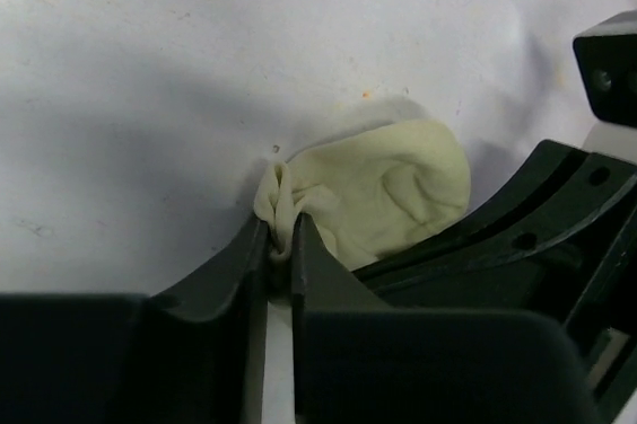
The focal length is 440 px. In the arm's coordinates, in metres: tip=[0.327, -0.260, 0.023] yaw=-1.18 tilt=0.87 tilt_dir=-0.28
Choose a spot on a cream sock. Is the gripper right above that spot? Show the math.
Cream sock: pixel (394, 188)
Going straight down, the gripper lands at: (265, 210)
Offset right in the picture ≈ 0.047 m
Offset up in the picture ≈ 0.006 m
Picture right, in the arm's axes = (cos(yaw), sin(yaw)) = (cos(-1.18), sin(-1.18)) = (0.381, -0.925)
Picture up, in the arm's axes = (-sin(yaw), cos(yaw)) = (0.925, 0.381)
Move = offset right × picture right + offset up × picture up = 0.047 × (0.381, -0.925) + 0.006 × (0.925, 0.381) = (0.023, -0.041) m
Goal = tip + move = (0.327, -0.260) + (0.023, -0.041) = (0.350, -0.301) m
Length of the move = √(0.023² + (-0.041)²) = 0.047 m
Lined up (within 0.02 m)? 0.047 ≥ 0.02, so no
